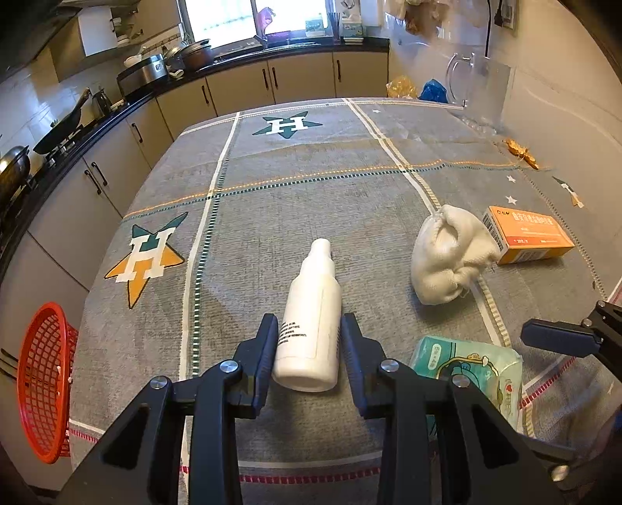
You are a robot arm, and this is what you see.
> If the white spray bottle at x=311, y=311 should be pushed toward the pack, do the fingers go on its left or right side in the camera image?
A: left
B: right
A: left
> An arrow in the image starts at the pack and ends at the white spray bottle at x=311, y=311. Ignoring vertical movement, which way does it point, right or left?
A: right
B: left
B: left
